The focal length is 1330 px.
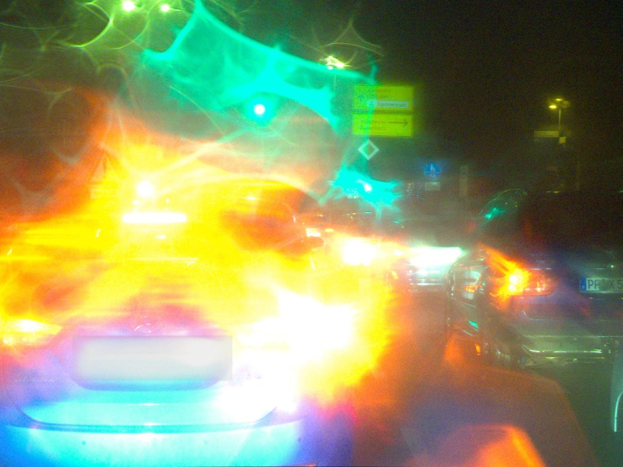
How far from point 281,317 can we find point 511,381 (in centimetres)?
551

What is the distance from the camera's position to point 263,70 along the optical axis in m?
49.4

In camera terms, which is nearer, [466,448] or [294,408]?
[294,408]

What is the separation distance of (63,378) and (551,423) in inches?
218

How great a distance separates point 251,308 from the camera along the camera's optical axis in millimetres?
5480

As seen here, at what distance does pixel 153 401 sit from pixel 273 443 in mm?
517

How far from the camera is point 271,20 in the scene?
162 feet

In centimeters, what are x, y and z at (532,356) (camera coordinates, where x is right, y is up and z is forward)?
(176, -98, 1065)

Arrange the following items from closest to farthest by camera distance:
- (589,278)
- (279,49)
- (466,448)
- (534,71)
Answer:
(466,448), (589,278), (534,71), (279,49)

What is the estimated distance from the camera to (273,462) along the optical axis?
544 cm

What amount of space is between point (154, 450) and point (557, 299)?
5.92 metres

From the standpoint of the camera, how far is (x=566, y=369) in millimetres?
10720

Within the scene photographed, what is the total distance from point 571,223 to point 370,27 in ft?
129

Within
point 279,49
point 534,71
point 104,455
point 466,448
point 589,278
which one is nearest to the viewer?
point 104,455

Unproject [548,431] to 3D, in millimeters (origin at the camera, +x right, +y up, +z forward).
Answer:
(1790, -1480, 10101)

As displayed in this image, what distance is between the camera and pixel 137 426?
546cm

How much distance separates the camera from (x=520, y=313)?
1068 cm

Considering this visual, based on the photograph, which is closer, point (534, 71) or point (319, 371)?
point (319, 371)

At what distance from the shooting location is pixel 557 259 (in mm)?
10646

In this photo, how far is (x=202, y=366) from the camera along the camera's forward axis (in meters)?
5.44

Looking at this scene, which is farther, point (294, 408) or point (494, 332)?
point (494, 332)

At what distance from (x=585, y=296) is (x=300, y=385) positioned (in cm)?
562

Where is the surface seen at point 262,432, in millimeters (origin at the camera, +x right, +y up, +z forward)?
(-202, -810, 5455)
